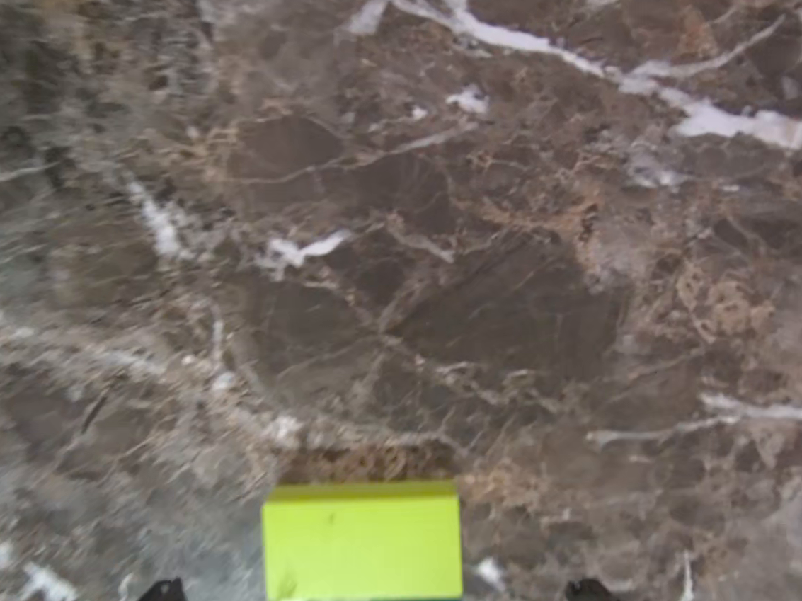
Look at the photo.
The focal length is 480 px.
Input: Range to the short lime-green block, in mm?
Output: 146 millimetres.
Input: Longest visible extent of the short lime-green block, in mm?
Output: 60 millimetres.
